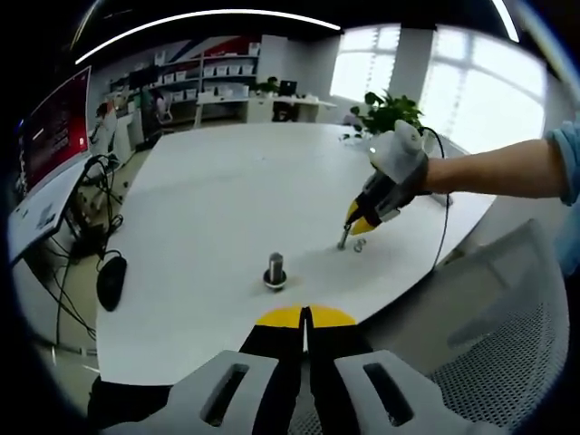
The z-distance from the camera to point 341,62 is one hundred thirty-four inches.
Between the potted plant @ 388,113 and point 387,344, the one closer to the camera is point 387,344.
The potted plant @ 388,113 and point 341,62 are one hundred sixty-seven inches apart.
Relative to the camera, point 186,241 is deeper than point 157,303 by four inches.
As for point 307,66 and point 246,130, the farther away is point 307,66.
